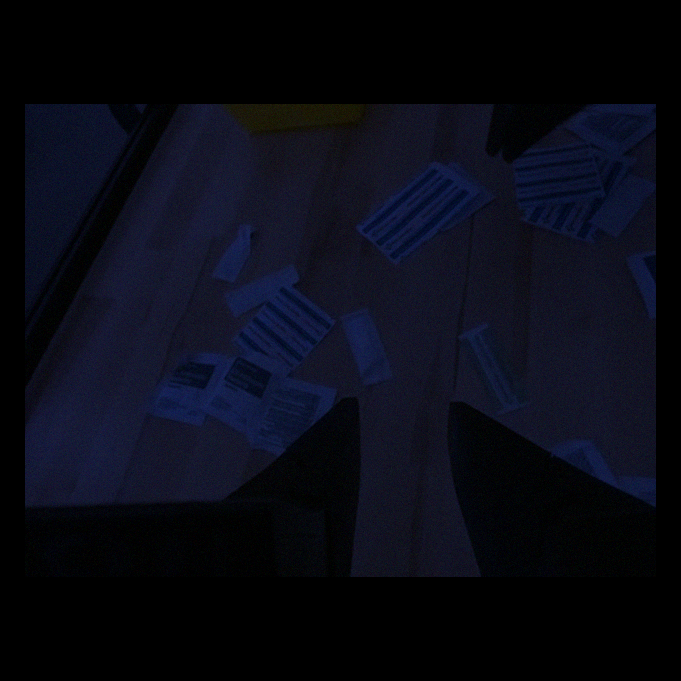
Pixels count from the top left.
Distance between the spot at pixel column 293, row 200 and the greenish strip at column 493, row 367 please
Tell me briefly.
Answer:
Around 235 mm.
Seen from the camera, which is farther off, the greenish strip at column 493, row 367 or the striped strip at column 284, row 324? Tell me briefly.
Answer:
It's the striped strip.
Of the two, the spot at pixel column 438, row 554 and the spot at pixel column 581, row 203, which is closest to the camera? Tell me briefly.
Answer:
That would be the spot at pixel column 438, row 554.
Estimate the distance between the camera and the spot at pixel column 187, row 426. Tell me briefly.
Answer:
Estimated at 315 mm.
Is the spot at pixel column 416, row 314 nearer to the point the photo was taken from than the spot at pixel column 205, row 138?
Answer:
yes
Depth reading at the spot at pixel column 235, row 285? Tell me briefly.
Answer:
Looks like 363 mm.
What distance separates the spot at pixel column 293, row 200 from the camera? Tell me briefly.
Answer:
Its depth is about 390 mm.
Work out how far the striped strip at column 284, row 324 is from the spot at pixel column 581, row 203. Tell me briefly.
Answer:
About 238 mm apart.
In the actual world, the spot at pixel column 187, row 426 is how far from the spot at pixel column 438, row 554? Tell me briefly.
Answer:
Approximately 193 mm.
